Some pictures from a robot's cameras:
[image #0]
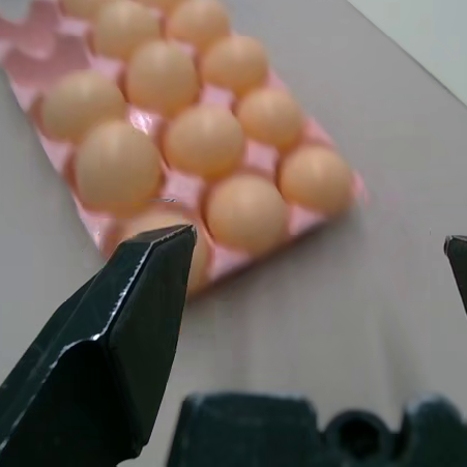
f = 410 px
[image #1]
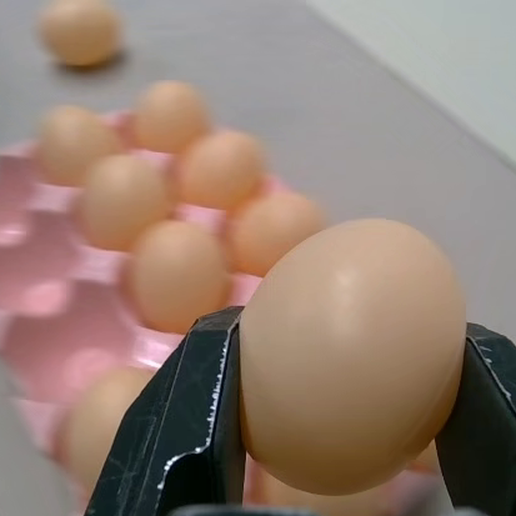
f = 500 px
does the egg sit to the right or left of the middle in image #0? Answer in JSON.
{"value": "left"}
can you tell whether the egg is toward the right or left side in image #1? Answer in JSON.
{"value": "right"}
